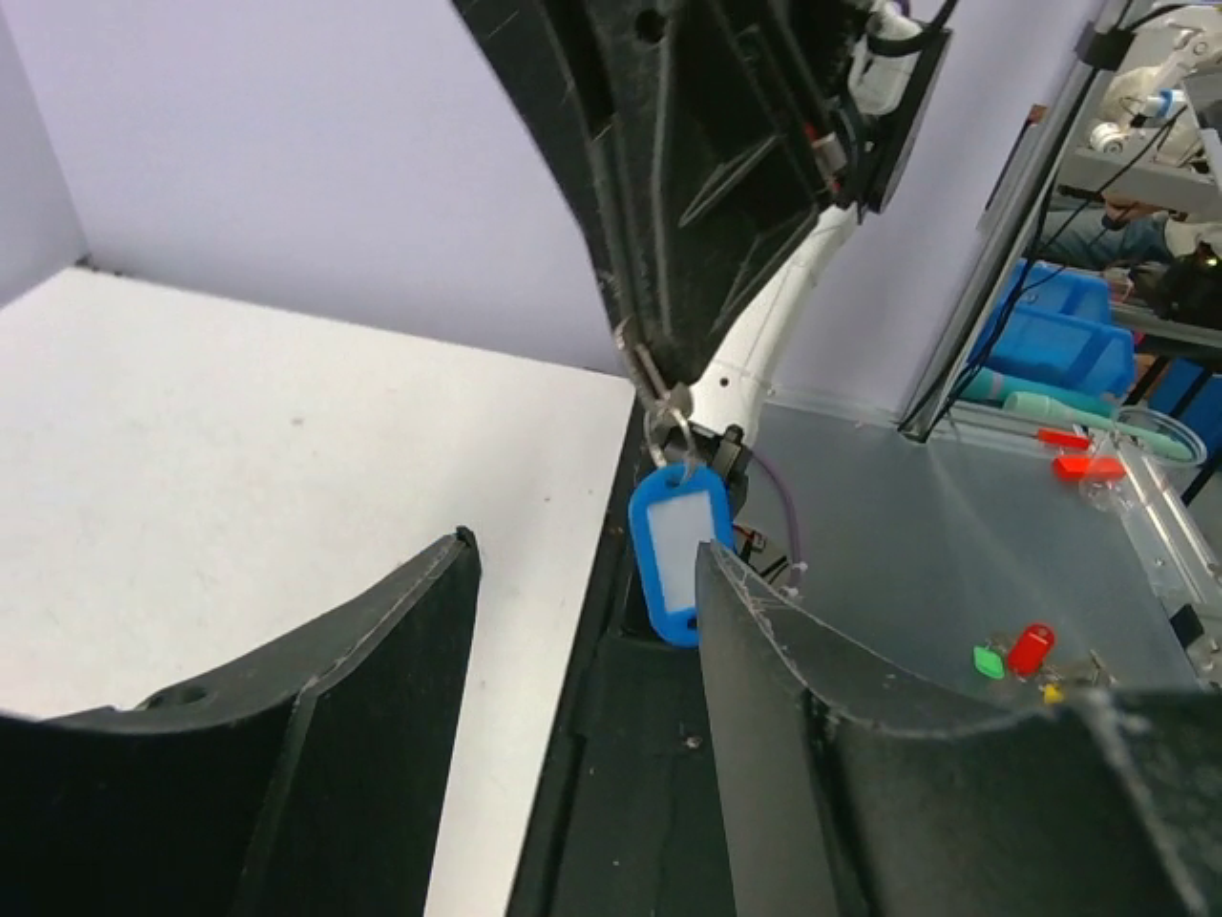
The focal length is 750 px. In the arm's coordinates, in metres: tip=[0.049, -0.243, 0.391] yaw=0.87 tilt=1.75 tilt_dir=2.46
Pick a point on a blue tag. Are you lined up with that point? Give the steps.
Blue tag: pixel (676, 514)
Where the gripper would land, going straight down: below the image
Offset right in the image ~ 0.021 m
Offset up in the image ~ 0.016 m
Image right, in the arm's axes = (cos(yaw), sin(yaw)) = (cos(0.87), sin(0.87)) = (0.645, 0.764)
Image up, in the arm's axes = (-sin(yaw), cos(yaw)) = (-0.764, 0.645)
Move = offset right * image right + offset up * image up = 0.021 * (0.645, 0.764) + 0.016 * (-0.764, 0.645) = (0.001, 0.026) m
Goal = tip + move = (0.049, -0.243) + (0.001, 0.026) = (0.050, -0.217) m
Distance to move = sqrt(0.001**2 + 0.026**2) = 0.026 m
Lined up (within 0.02 m)? 0.026 >= 0.02, so no
